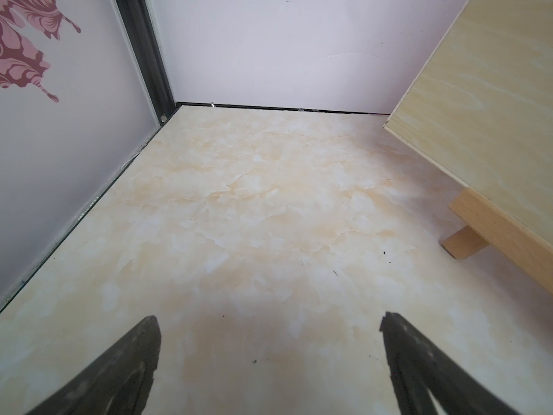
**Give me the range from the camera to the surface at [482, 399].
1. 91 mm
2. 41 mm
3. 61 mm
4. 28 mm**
3. 61 mm

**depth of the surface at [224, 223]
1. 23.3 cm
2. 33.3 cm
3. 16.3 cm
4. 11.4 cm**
1. 23.3 cm

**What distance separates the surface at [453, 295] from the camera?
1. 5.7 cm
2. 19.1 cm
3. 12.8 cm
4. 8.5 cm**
2. 19.1 cm

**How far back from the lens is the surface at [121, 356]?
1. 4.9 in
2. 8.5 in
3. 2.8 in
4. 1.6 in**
3. 2.8 in

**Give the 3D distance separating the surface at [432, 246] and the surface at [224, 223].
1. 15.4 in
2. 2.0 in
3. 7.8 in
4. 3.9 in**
3. 7.8 in

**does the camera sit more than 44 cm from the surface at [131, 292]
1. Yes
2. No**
2. No

